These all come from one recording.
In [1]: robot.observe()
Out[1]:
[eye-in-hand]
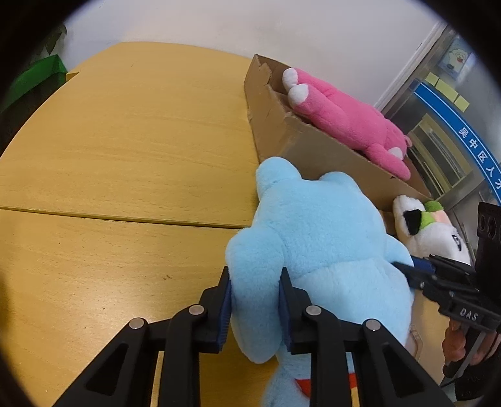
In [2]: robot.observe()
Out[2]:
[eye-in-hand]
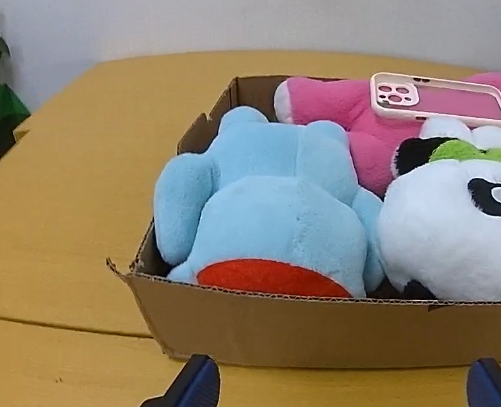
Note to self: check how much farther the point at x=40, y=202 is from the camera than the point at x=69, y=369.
Depth difference is 16.4 cm.
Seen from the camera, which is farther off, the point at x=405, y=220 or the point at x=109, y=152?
The point at x=109, y=152 is more distant.
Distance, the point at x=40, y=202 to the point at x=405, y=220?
Around 38.3 cm.
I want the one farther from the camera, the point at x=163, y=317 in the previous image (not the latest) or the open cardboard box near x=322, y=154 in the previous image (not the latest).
The open cardboard box near x=322, y=154 in the previous image (not the latest) lies farther out.
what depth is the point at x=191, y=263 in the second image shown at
The point at x=191, y=263 in the second image shown sits about 23.4 cm away.
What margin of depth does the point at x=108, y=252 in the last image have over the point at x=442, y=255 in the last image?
The point at x=108, y=252 in the last image is farther by 12.2 cm.
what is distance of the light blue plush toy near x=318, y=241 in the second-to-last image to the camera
Estimated at 11.4 cm.
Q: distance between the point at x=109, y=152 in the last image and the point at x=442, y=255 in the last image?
The distance is about 41.3 cm.
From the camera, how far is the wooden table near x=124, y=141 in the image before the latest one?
It's roughly 19.3 cm from the lens.
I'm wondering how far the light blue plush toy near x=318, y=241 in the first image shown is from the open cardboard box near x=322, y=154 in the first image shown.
That's roughly 11.9 cm.
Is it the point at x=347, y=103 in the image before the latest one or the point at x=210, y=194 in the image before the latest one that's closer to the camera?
It looks like the point at x=210, y=194 in the image before the latest one is nearer.
